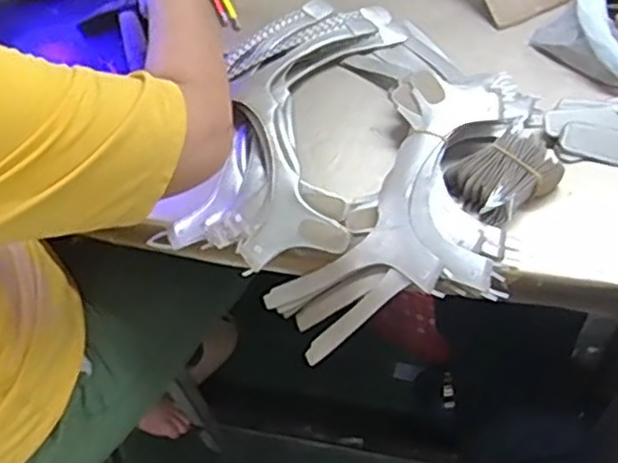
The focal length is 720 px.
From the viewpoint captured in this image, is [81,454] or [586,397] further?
[586,397]

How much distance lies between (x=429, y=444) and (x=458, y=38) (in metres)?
0.708

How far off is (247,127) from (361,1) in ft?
0.706

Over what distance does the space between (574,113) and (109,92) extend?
42.1 centimetres

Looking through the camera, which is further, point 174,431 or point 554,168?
point 174,431

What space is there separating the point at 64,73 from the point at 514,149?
38.1cm

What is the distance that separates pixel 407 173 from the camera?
24.74 inches

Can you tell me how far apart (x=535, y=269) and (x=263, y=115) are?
0.937 ft

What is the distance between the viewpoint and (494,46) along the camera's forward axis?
0.753 m

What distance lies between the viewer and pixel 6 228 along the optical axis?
503 mm

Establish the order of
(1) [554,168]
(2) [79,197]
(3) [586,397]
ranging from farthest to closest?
(3) [586,397], (1) [554,168], (2) [79,197]

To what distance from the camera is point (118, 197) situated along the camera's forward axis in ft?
1.784

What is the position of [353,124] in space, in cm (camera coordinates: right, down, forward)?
(4.5, -10.7, 71.6)

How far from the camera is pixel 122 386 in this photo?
2.517ft

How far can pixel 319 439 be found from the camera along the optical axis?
1225mm

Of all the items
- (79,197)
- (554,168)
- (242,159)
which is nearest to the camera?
(79,197)

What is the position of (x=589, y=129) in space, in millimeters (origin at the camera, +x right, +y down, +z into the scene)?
(265, -97, 663)

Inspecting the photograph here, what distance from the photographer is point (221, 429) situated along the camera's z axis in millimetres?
1241

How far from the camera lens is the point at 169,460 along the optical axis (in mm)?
1256

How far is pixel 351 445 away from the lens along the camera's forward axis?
1.208m

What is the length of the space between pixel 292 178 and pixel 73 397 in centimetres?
29.6

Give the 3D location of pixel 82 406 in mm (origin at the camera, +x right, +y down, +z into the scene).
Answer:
(-218, 169, 705)

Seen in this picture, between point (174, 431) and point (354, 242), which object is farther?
point (174, 431)
